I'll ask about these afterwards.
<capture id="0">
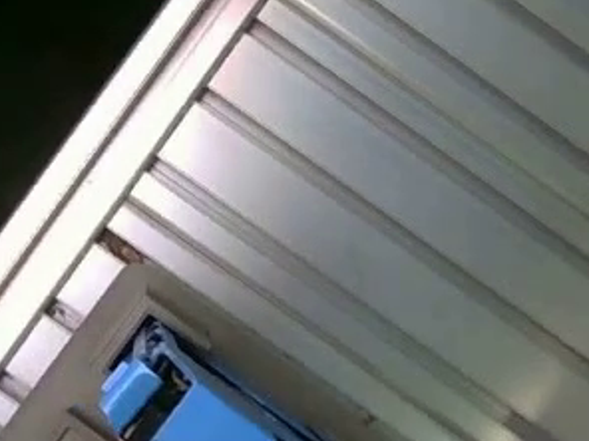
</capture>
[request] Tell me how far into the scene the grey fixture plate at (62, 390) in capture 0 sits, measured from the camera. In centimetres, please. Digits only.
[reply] 33.9
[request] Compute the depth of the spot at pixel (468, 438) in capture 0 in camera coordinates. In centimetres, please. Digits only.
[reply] 38.1
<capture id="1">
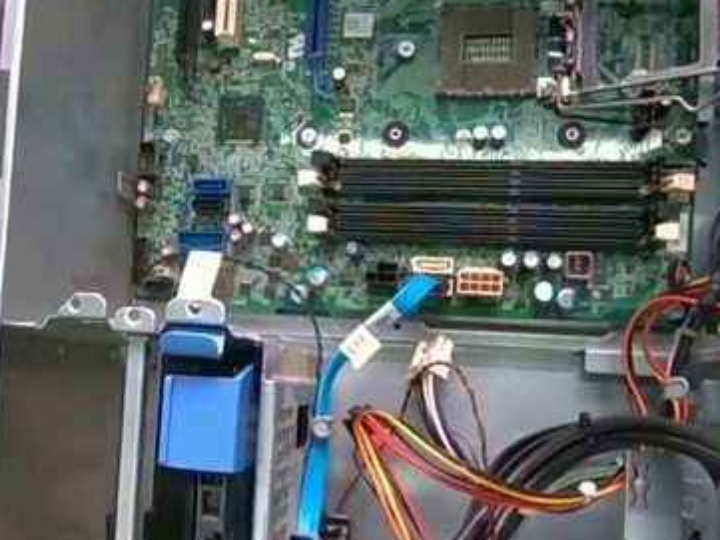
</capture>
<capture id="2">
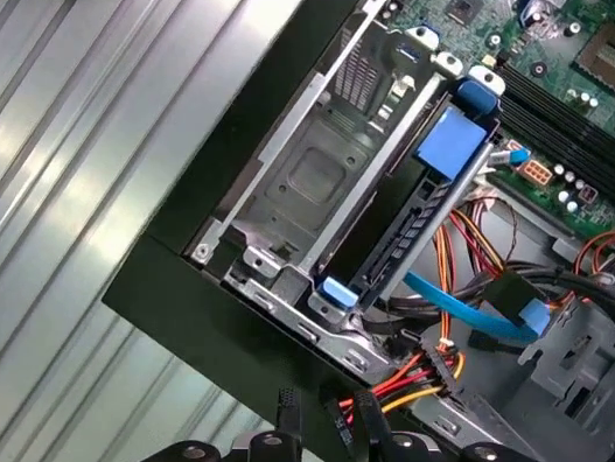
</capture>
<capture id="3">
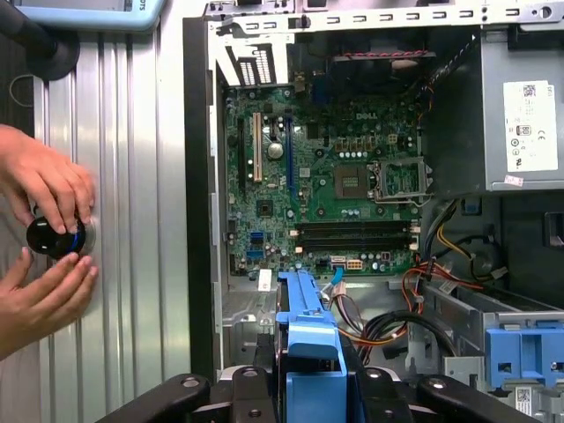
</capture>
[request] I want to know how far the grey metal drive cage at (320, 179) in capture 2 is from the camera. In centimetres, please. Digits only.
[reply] 36.1
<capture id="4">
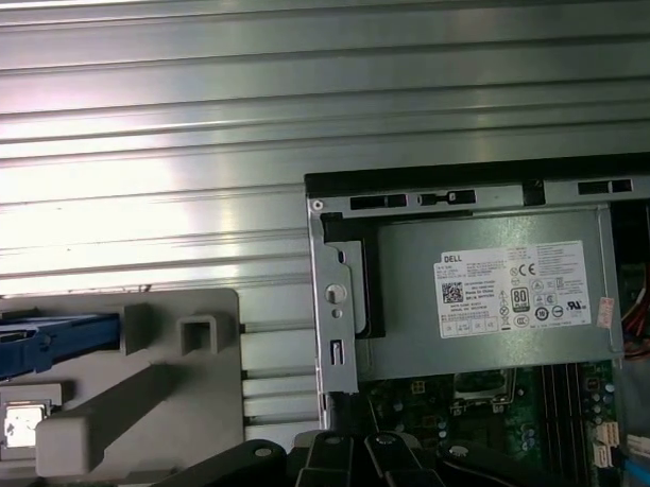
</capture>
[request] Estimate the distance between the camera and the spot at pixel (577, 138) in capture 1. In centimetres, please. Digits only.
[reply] 35.8
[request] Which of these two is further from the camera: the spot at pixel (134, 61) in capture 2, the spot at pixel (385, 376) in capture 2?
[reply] spot at pixel (134, 61) in capture 2
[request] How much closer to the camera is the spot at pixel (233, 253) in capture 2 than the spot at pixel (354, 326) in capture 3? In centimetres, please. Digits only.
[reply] 22.9
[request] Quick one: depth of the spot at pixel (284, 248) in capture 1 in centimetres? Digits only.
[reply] 36.0
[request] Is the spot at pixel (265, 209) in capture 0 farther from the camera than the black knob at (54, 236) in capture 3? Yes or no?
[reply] No
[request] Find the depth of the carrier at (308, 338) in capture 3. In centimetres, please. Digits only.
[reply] 12.2
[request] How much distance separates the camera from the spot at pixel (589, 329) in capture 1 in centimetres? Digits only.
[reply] 35.4
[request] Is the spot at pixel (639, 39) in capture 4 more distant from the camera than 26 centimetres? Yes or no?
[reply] Yes
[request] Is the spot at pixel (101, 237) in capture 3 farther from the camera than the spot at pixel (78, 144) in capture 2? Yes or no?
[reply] Yes
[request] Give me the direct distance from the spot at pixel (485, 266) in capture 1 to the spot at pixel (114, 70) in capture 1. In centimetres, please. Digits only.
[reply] 18.5
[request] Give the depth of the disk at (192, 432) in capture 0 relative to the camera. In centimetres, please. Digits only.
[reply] 20.0
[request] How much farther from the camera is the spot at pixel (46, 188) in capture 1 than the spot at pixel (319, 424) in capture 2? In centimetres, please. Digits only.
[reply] 10.1
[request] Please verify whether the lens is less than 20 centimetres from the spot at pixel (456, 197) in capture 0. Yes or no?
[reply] No
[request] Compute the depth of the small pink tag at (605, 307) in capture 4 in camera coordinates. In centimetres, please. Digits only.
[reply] 21.0
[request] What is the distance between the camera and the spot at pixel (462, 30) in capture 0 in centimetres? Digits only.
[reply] 38.4
